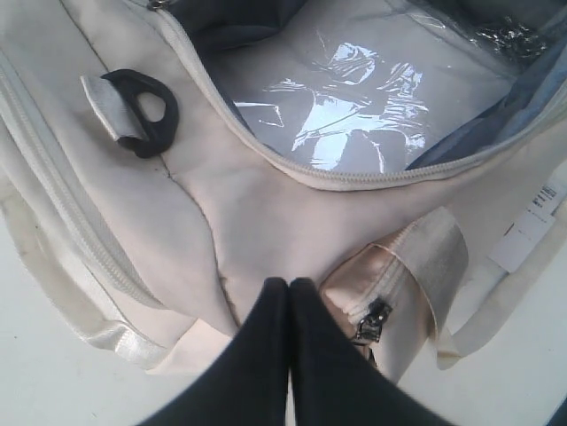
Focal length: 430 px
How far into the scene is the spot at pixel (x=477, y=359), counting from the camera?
It's 31.3 cm away.
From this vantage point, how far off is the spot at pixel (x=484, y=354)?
31.4 cm, roughly.
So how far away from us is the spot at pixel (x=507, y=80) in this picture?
Approximately 35.2 cm.
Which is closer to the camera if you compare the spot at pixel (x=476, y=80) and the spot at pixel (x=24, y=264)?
The spot at pixel (x=24, y=264) is closest.
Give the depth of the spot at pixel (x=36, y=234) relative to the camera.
Depth: 30.2 cm.
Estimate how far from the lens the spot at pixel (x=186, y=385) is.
Approximately 29.6 cm.
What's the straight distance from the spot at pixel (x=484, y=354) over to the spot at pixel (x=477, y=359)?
Estimated: 0.6 cm.
